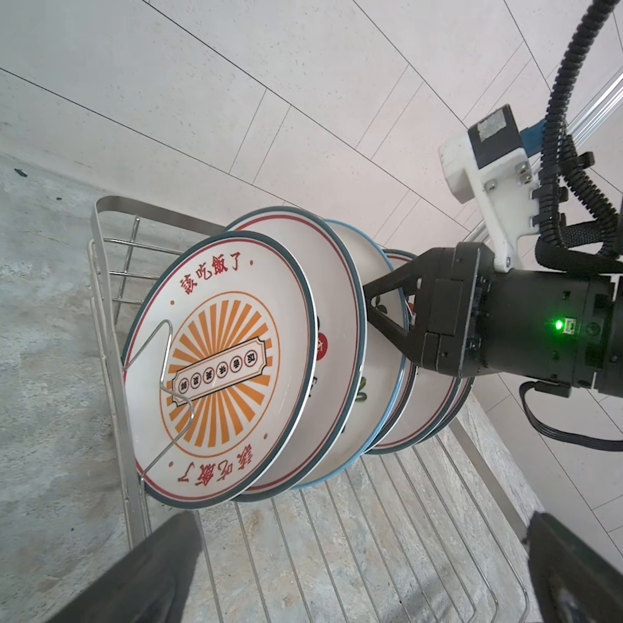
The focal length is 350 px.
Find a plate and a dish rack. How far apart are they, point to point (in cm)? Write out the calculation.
Plate: at (230, 297), depth ≈ 26.3 cm
Dish rack: at (386, 543), depth ≈ 36.3 cm
Offset in the image plane ≈ 26.3 cm
Depth offset = 36.3 − 26.3 = 10.0 cm
Total distance = √(offset in the image plane² + depth offset²) = √(26.3² + 10.0²) = 28.1 cm
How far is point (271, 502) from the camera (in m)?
0.314
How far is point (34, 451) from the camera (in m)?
0.233
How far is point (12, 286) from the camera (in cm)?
29.2
